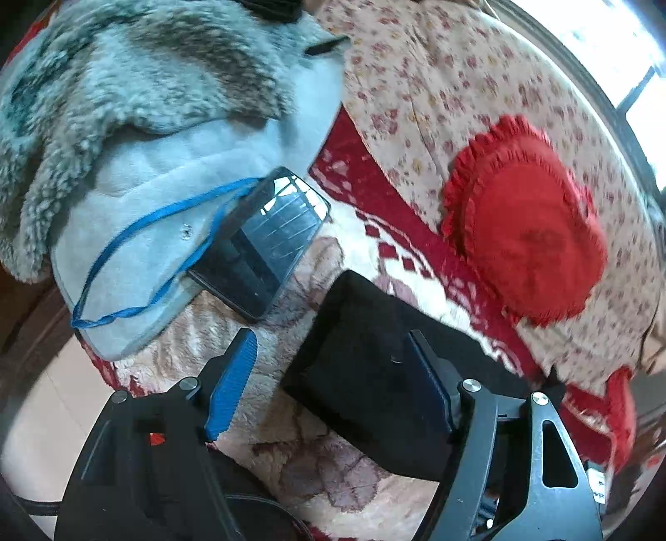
**Which half of the photo could be discarded by mistake without losing the part of the red heart-shaped cushion at <528, 233>, left or right?**
left

**Which image half, right or left, should the arm drop a lid in so it shares a side with the part of the red heart-shaped cushion at <528, 233>?**
right

